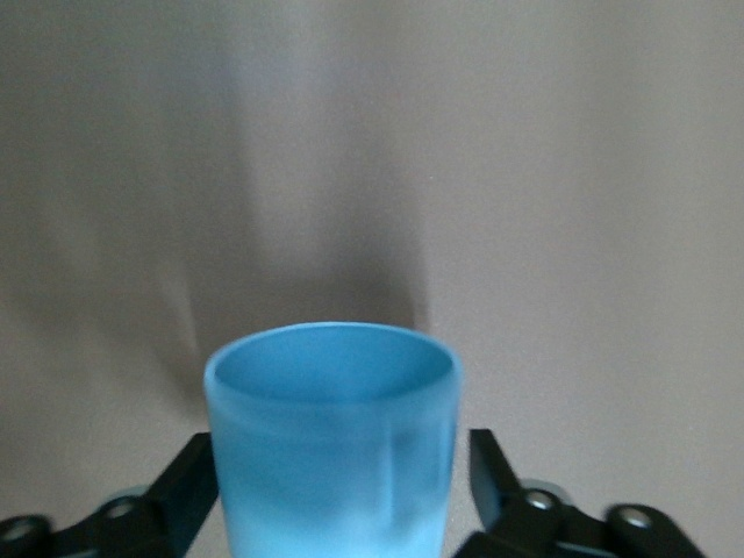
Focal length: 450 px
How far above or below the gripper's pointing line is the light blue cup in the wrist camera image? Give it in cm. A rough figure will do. 3 cm up
